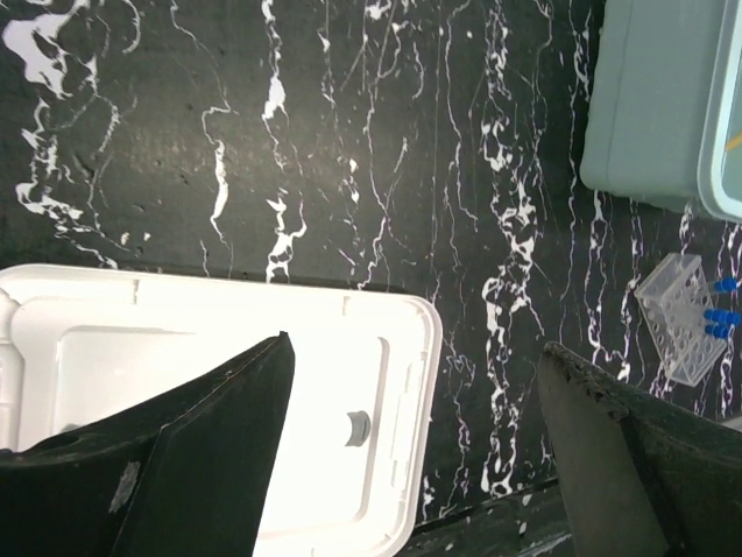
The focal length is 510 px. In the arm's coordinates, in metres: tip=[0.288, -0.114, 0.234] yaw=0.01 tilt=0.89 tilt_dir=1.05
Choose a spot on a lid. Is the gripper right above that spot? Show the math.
Lid: at (80, 338)
Spot straight below the gripper: (240, 271)
Error right in the image ≈ -0.092 m
Error up in the image ≈ -0.033 m
Image right, in the arm's axes = (cos(yaw), sin(yaw)) = (cos(0.01), sin(0.01)) = (1.000, 0.010)
Image up, in the arm's axes = (-sin(yaw), cos(yaw)) = (-0.010, 1.000)
Move = error right × image right + error up × image up = -0.092 × (1.000, 0.010) + (-0.033) × (-0.010, 1.000) = (-0.092, -0.034) m
Target = tip + move = (0.288, -0.114) + (-0.092, -0.034) = (0.196, -0.148) m
Length of the move = √((-0.092)² + (-0.034)²) = 0.098 m
Lined up (within 0.02 m)? 0.098 ≥ 0.02, so no
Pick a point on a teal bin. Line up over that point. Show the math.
Teal bin: at (707, 63)
Spot straight below the gripper: (240, 271)
Error right in the image ≈ 0.297 m
Error up in the image ≈ 0.144 m
Image right, in the arm's axes = (cos(yaw), sin(yaw)) = (cos(0.01), sin(0.01)) = (1.000, 0.010)
Image up, in the arm's axes = (-sin(yaw), cos(yaw)) = (-0.010, 1.000)
Move = error right × image right + error up × image up = 0.297 × (1.000, 0.010) + 0.144 × (-0.010, 1.000) = (0.296, 0.147) m
Target = tip + move = (0.288, -0.114) + (0.296, 0.147) = (0.584, 0.033) m
Length of the move = √(0.296² + 0.147²) = 0.330 m
Lined up already (within 0.02 m)? 0.330 ≥ 0.02, so no
